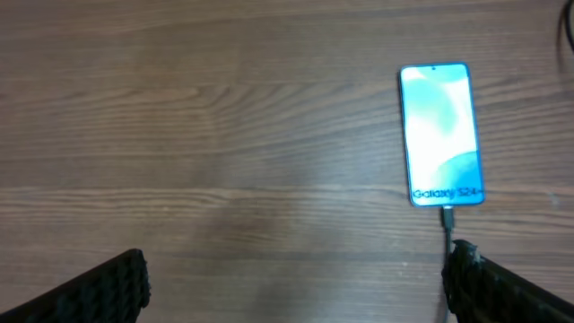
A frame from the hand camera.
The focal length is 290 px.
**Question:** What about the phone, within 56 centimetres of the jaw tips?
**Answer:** yes

